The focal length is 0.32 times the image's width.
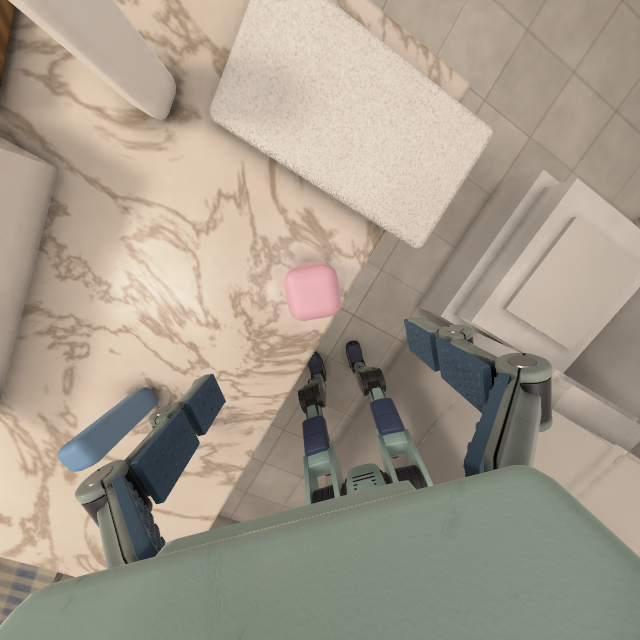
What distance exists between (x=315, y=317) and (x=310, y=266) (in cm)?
6.1

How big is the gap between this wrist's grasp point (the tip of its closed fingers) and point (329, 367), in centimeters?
131.6

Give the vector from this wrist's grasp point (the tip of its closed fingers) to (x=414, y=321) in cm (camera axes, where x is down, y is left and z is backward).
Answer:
(-2.9, -6.7, 1.7)

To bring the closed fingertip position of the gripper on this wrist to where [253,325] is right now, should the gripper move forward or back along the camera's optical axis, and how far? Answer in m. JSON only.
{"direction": "forward", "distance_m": 0.317}

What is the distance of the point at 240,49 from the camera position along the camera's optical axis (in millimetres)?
343

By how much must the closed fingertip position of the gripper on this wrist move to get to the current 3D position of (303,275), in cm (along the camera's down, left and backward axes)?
(-8.0, 1.3, -10.0)

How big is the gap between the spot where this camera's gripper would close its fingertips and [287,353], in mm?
346

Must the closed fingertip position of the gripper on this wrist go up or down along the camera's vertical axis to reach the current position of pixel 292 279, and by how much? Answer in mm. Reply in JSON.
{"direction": "up", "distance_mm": 76}

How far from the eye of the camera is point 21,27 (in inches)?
13.69

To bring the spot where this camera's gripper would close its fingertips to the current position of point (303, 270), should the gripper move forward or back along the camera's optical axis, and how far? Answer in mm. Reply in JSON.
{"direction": "forward", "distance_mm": 103}

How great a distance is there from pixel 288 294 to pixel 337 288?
5.8cm

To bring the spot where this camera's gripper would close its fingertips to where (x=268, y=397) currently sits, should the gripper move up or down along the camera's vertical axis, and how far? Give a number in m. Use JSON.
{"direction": "down", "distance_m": 0.146}

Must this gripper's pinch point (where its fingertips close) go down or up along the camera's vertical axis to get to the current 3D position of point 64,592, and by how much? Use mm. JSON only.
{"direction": "down", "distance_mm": 16}

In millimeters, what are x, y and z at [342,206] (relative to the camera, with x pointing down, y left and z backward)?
(-209, -41, -431)

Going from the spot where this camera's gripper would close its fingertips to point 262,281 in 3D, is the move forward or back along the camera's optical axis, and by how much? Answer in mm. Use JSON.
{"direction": "forward", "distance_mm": 294}

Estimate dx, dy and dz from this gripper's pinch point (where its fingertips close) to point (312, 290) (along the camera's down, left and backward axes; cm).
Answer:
(-6.4, 0.3, -10.2)

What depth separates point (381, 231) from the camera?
17.57 inches

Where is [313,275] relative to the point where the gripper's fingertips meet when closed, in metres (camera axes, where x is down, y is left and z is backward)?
(-0.080, 0.002, -0.100)

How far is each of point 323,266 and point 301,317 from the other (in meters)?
0.065

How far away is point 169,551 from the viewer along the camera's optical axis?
0.151ft
